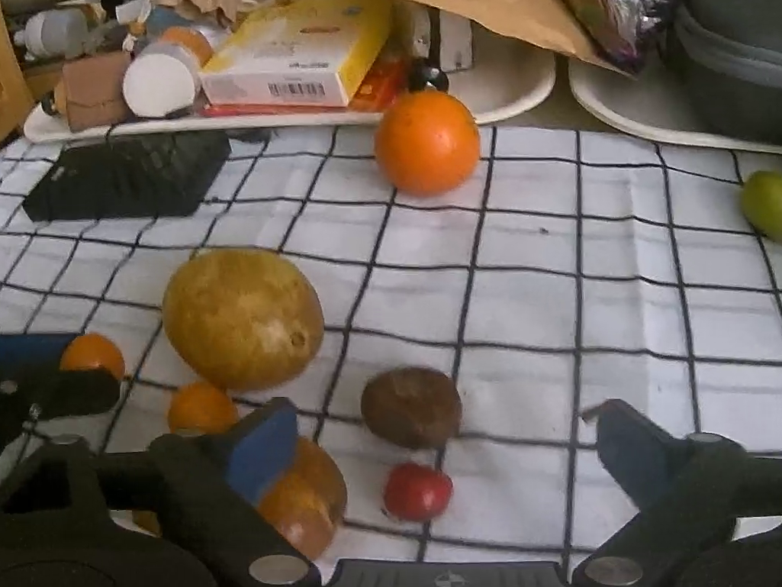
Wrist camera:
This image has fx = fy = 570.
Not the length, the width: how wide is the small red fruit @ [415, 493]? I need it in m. about 0.021 m
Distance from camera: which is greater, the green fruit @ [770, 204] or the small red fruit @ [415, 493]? the green fruit
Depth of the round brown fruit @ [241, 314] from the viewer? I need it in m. about 0.188 m
